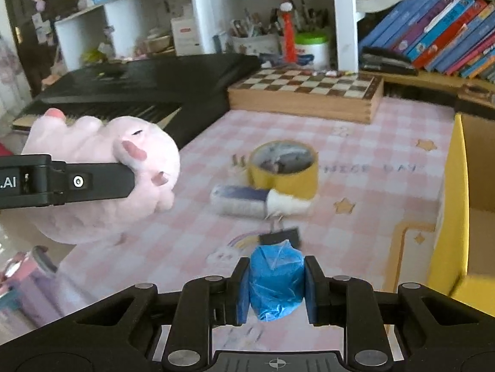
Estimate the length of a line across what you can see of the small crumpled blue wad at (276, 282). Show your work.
Real span ≈ 3.1 cm
Opposite edges: (276, 244), (276, 319)
Apparent span = 319 − 244 = 75 px
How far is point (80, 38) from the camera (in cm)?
110.2
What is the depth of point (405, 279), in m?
0.280
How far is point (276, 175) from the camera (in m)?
0.364
